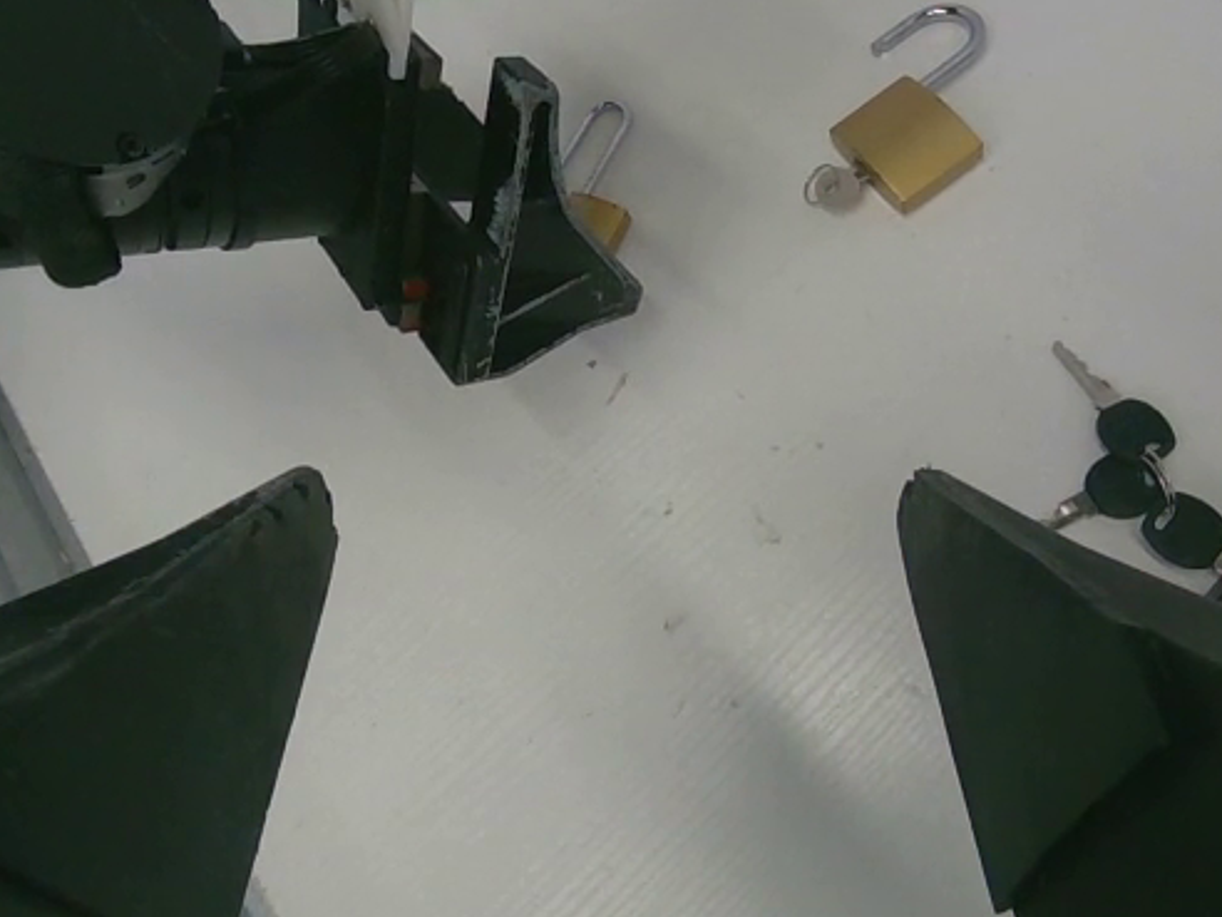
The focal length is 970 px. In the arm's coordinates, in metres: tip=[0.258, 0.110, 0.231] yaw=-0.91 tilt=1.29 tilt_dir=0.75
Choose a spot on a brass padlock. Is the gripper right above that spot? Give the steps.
Brass padlock: pixel (907, 145)
Where the gripper would land: (802, 651)
Offset right in the image ≈ 0.057 m
Offset up in the image ≈ 0.189 m
Image right, in the arm's axes = (cos(yaw), sin(yaw)) = (cos(-0.91), sin(-0.91)) = (0.614, -0.790)
Image up, in the arm's axes = (-sin(yaw), cos(yaw)) = (0.790, 0.614)
Move = offset right * image right + offset up * image up = 0.057 * (0.614, -0.790) + 0.189 * (0.790, 0.614) = (0.184, 0.071) m
Goal = tip + move = (0.258, 0.110) + (0.184, 0.071) = (0.442, 0.181) m
Distance to move = sqrt(0.184^2 + 0.071^2) = 0.197 m
Lined up (within 0.02 m)? 0.197 >= 0.02, so no
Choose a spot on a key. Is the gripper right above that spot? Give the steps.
Key: pixel (1133, 431)
Where the gripper would land: (802, 651)
Offset right in the image ≈ 0.118 m
Offset up in the image ≈ 0.067 m
Image right, in the arm's axes = (cos(yaw), sin(yaw)) = (cos(-0.91), sin(-0.91)) = (0.614, -0.790)
Image up, in the arm's axes = (-sin(yaw), cos(yaw)) = (0.790, 0.614)
Move = offset right * image right + offset up * image up = 0.118 * (0.614, -0.790) + 0.067 * (0.790, 0.614) = (0.125, -0.052) m
Goal = tip + move = (0.258, 0.110) + (0.125, -0.052) = (0.383, 0.058) m
Distance to move = sqrt(0.125^2 + (-0.052)^2) = 0.135 m
Lined up (within 0.02 m)? 0.135 >= 0.02, so no
